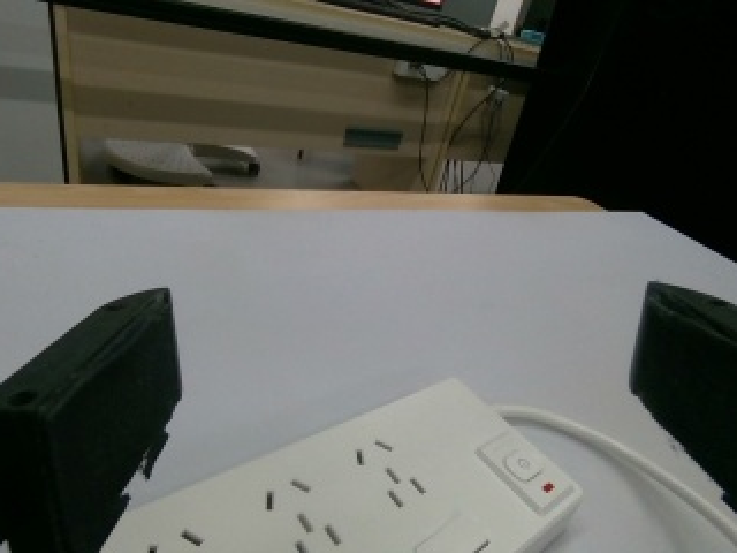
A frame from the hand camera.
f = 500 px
So how far away from us is the strip @ 360,489 in this picture? [centimetres] Use a full sentence.
Answer:
The camera sees the strip @ 360,489 at a depth of 20.2 centimetres.
How far is the point at 353,65 from where the picture was taken? [centimetres] Use a full sentence.
Answer:
From the viewpoint of this photo, the point at 353,65 is 145.0 centimetres away.
Camera-to-point at 466,404 range? [centimetres] Use a full sentence.
Answer:
The distance from the camera to the point at 466,404 is 26.1 centimetres.
Which is closer: the point at 166,72, the point at 24,432? Use a full sentence.
Answer:
In the comparison between the point at 166,72 and the point at 24,432, the closer to the camera is the point at 24,432.
Quick one: depth of the point at 77,118? [centimetres] Use a full sentence.
Answer:
From the look of it, the point at 77,118 is 123.7 centimetres from the camera.
Is the point at 530,321 located more distant from the camera compared to the point at 369,84?
Answer:
No.
